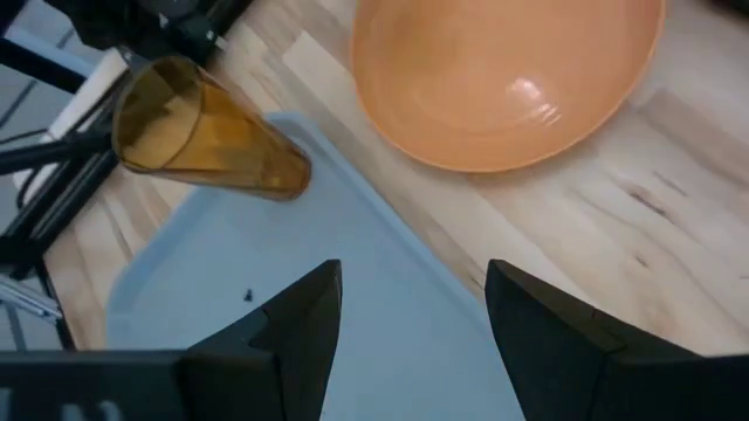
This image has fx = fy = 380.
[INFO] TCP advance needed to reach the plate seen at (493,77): 276 millimetres
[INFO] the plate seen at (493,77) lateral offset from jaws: right by 97 millimetres
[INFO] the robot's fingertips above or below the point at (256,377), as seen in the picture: above
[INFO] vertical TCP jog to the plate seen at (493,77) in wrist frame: up by 50 millimetres
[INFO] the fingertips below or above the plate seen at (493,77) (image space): below
